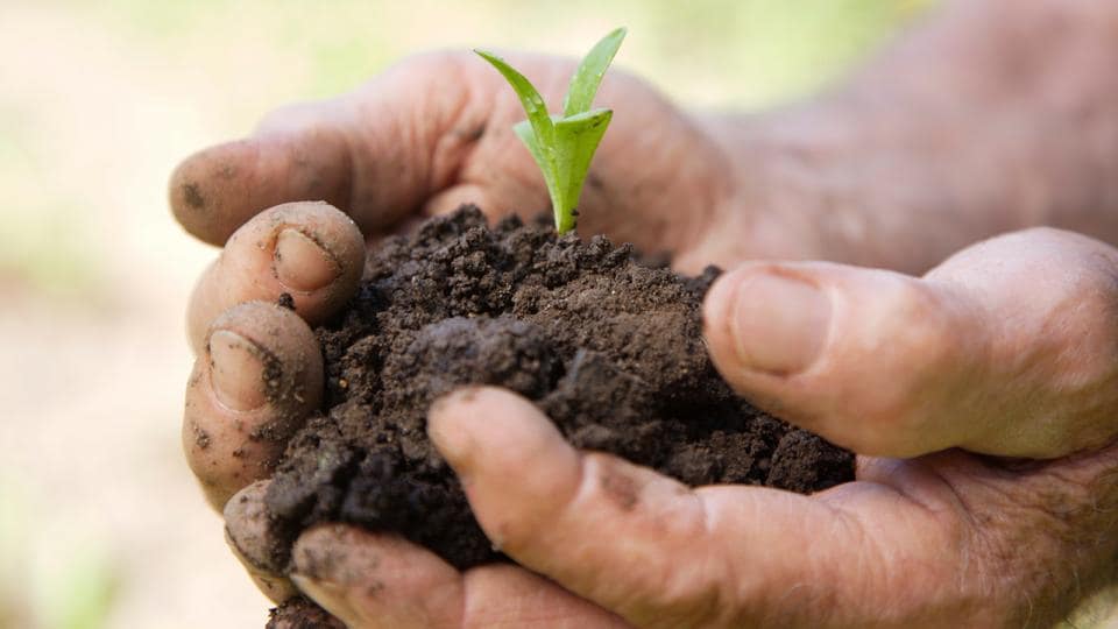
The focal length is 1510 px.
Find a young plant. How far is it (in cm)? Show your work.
Location: (565, 128)
Edge pixels: (556, 228), (598, 42)
Apparent size = sqrt((598 - 556)^2 + (228 - 42)^2) = 191 px
Actual size ≈ 3.3 cm
Distance from the camera = focal length * actual size / apparent size = 1510 * 3.3 / 191 = 26.1 cm
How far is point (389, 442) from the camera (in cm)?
23.1
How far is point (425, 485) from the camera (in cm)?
22.4
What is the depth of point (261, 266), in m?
0.249
